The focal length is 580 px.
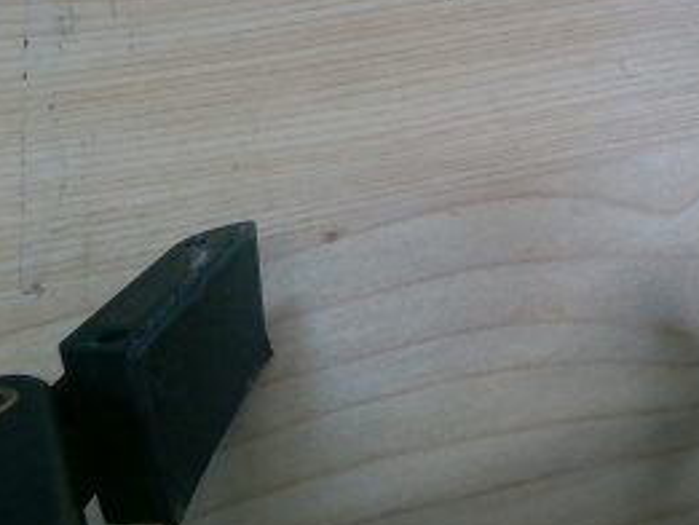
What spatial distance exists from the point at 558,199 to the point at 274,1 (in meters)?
0.085

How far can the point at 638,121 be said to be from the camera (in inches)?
4.60

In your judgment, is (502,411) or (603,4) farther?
(603,4)

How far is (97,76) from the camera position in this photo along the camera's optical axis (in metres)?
0.140

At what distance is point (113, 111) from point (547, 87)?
0.315 feet

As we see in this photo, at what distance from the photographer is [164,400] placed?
6.9cm

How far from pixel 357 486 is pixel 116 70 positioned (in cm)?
10.6

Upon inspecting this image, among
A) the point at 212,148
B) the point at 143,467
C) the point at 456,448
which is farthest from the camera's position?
the point at 212,148

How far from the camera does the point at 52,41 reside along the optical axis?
0.480ft

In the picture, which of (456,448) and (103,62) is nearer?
(456,448)

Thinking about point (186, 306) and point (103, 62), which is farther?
point (103, 62)

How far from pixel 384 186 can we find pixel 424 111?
21 millimetres

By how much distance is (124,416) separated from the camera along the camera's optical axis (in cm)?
6.6

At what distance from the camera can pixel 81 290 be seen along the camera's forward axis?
0.384ft

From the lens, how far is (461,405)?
0.098 meters

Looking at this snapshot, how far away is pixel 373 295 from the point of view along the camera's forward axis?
0.356 ft

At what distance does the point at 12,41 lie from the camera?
148 millimetres

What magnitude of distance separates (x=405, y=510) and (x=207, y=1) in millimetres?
124

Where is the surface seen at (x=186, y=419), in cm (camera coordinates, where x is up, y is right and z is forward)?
(-1.9, -1.9, 7.3)

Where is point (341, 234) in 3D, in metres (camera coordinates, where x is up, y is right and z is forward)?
(0.006, -0.001, 0.115)

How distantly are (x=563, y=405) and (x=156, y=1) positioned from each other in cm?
13.3

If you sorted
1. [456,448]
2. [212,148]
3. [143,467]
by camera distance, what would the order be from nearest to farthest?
1. [143,467]
2. [456,448]
3. [212,148]

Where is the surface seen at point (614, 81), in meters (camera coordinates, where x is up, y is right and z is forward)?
(0.041, 0.059, 0.122)
